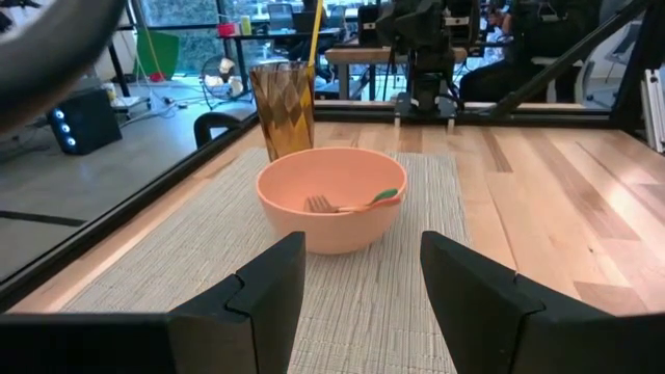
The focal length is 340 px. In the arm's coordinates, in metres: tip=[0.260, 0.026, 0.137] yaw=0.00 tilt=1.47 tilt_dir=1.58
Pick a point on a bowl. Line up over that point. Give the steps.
Bowl: at (331, 197)
Going straight down, the gripper lands: below the picture
Offset right in the picture ~ -0.025 m
Offset up in the picture ~ 0.262 m
Picture right, in the arm's axes = (cos(yaw), sin(yaw)) = (cos(0.00), sin(0.00)) = (1.000, 0.000)
Picture up, in the arm's axes = (-sin(yaw), cos(yaw)) = (0.000, 1.000)
Move = offset right * picture right + offset up * picture up = -0.025 * (1.000, 0.000) + 0.262 * (0.000, 1.000) = (-0.025, 0.262) m
Goal = tip + move = (0.260, 0.026) + (-0.025, 0.262) = (0.235, 0.288) m
Length of the move = sqrt((-0.025)**2 + 0.262**2) = 0.263 m
Lined up already (within 0.02 m)? 0.263 >= 0.02, so no
